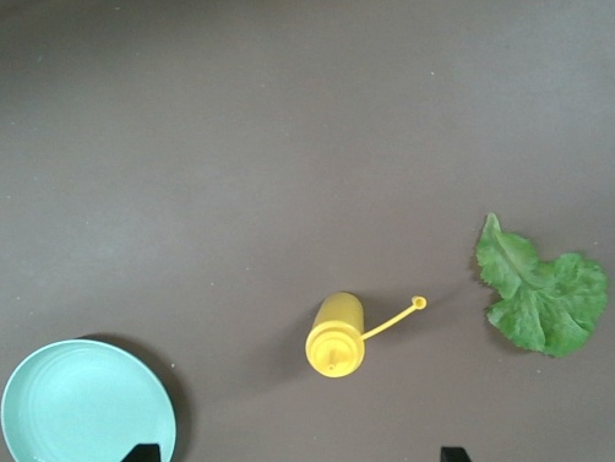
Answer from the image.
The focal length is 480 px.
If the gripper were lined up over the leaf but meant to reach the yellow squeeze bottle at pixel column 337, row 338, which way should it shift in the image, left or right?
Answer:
left
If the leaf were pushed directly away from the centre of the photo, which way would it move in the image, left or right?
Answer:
right
